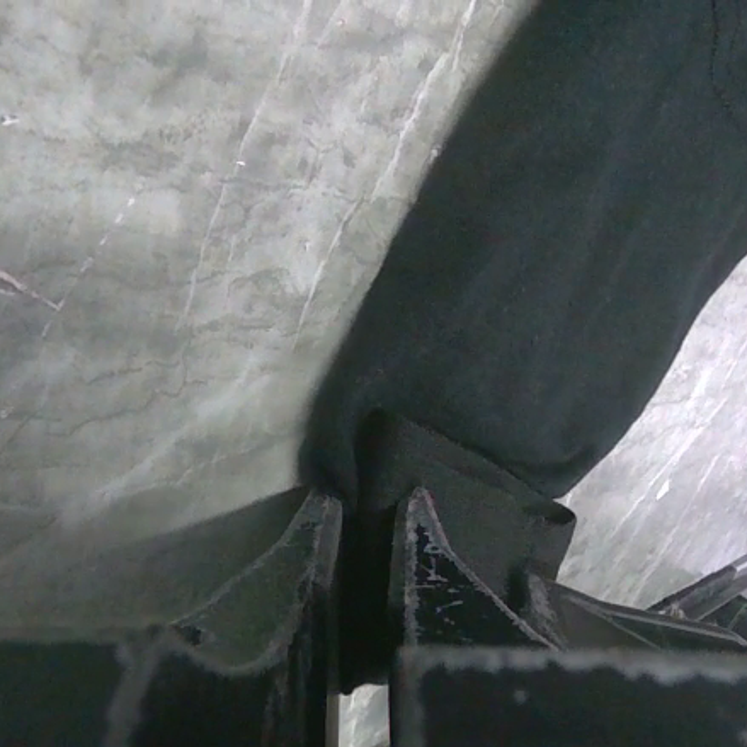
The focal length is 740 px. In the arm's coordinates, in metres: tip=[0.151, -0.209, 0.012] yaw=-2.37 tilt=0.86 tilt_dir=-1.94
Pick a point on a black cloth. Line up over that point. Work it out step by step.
Black cloth: at (632, 153)
Going straight down, the gripper lands at: (345, 479)
Offset right in the picture: about 0.093 m
Offset up in the picture: about 0.053 m
Picture right, in the arm's axes = (cos(yaw), sin(yaw)) = (cos(-2.37), sin(-2.37)) = (-0.717, -0.697)
Picture up, in the arm's axes = (-sin(yaw), cos(yaw)) = (0.697, -0.717)
Move = offset right * picture right + offset up * picture up = 0.093 * (-0.717, -0.697) + 0.053 * (0.697, -0.717) = (-0.030, -0.103) m
Goal = tip + move = (0.151, -0.209) + (-0.030, -0.103) = (0.121, -0.312) m
Distance to move = sqrt((-0.030)^2 + (-0.103)^2) = 0.107 m
Lined up already (within 0.02 m)? 0.107 >= 0.02, so no
